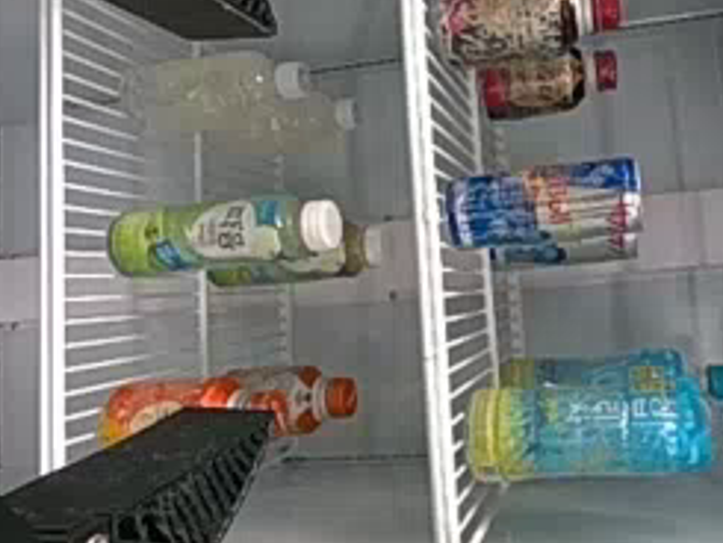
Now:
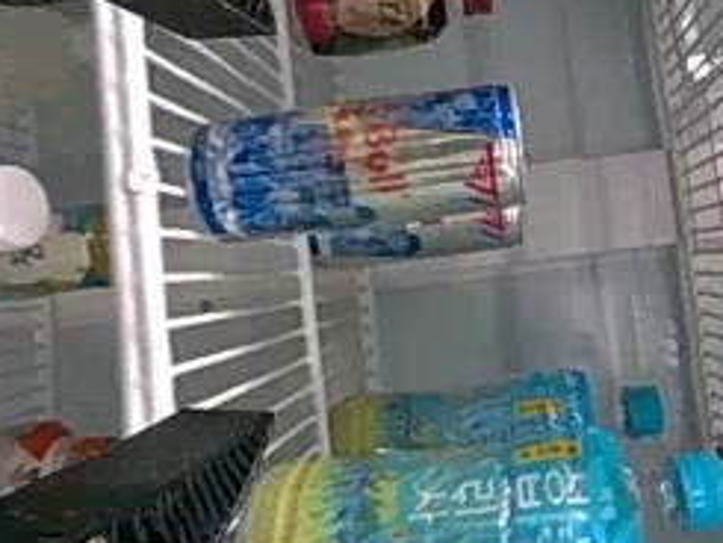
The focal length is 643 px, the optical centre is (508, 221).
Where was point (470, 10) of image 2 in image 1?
[602, 88]
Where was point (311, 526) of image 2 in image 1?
[508, 420]
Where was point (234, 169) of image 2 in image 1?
[471, 207]
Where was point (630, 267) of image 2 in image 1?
[720, 278]
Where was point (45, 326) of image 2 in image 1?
[286, 305]
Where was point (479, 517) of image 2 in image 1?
[609, 421]
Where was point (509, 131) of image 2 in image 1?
[633, 187]
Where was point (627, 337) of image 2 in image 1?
[716, 334]
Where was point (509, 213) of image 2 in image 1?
[628, 237]
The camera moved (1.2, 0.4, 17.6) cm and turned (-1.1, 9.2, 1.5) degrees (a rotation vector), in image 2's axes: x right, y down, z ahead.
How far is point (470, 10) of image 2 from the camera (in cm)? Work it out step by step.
Same point in image 1: (602, 88)
Lens distortion: small
Without the rotation = (602, 88) rotated by (1.1, -9.2, -1.5) degrees = (495, 75)
Disparity in y = 75 − 10 = 65 px
Pixels from centre = 75 − 221 = -146 px
Depth = (focal length × move down − pixels from centre × move ahead) ÷ disparity = (643 × 0.4 − (-146) × 17.6) ÷ 65 = (257.2 − (-2569.6)) ÷ 65 = 2826.8 ÷ 65 = 43.5 cm
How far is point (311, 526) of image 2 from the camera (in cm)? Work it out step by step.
Same point in image 1: (508, 420)
Lens distortion: small
Without the rotation = (508, 420) rotated by (1.1, -9.2, -1.5) degrees = (409, 410)
Disparity in y = 410 − 526 = -116 px
Pixels from centre = 410 − 221 = 189 px
Depth = (focal length × move down − pixels from centre × move ahead) ÷ disparity = (643 × 0.4 − 189 × 17.6) ÷ (-116) = (257.2 − 3326.4) ÷ (-116) = -3069.2 ÷ (-116) = 26.5 cm
